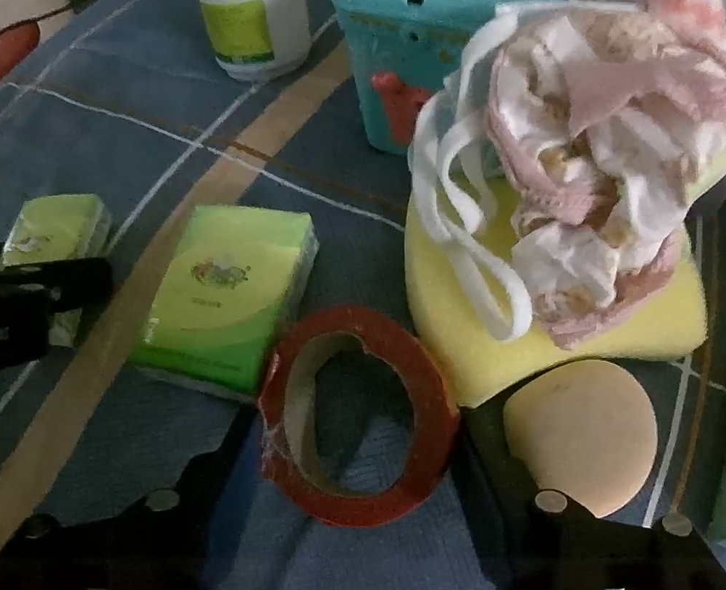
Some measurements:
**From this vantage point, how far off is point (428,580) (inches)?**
It's roughly 4.1 inches from the lens.

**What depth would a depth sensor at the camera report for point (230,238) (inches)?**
I'd say 5.5 inches.

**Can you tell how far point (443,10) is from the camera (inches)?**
About 4.6 inches from the camera.

